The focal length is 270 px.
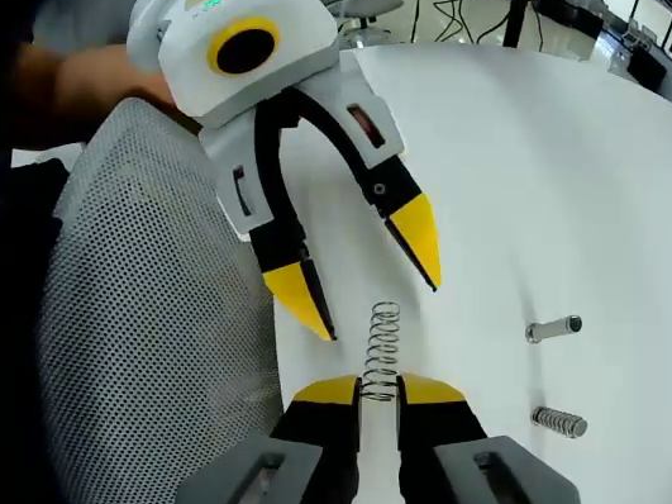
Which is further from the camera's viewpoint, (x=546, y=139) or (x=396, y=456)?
(x=546, y=139)

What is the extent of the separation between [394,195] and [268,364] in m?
0.181

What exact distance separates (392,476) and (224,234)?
9.27 inches

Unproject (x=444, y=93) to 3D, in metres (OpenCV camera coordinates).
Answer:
(0.132, -0.207, 0.280)

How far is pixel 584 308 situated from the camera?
153 millimetres

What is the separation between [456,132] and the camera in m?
0.250

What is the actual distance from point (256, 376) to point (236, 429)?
0.051 m

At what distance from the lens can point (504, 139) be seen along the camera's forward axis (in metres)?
0.235

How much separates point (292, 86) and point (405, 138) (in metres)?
0.177

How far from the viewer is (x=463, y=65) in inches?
12.01

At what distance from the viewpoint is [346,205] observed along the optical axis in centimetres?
23.9

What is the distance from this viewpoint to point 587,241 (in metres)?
0.173

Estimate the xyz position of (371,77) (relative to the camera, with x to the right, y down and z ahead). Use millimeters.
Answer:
(42, -245, 318)

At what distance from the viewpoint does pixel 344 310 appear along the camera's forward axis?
0.202 metres

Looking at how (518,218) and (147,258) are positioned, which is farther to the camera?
(518,218)

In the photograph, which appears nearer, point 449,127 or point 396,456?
point 396,456

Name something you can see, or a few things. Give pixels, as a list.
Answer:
- spring (384, 342)

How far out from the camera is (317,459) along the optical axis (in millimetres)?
51
